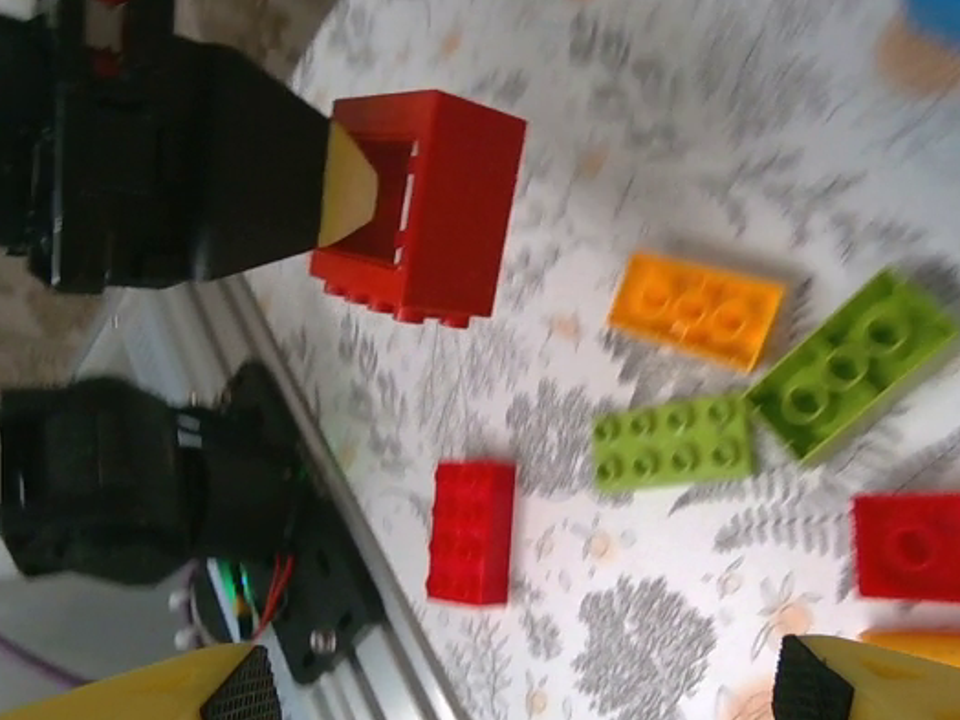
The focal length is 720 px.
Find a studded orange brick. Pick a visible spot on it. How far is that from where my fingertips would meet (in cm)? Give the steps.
Where the fingertips would meet: at (525, 673), depth ≈ 9.3 cm
Studded orange brick: at (713, 314), depth ≈ 26.1 cm
Forward = object depth - fingertip depth = 26.1 - 9.3 = 16.8 cm
Right of the fingertips ≈ 7.1 cm
Down from the fingertips ≈ -6.7 cm
Distance = sqrt(forward^2 + right^2 + down^2) = sqrt(16.8^2 + 7.1^2 + (-6.7)^2) = 19.4 cm
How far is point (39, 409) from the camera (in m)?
0.300
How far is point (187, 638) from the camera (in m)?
0.438
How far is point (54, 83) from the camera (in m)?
0.145
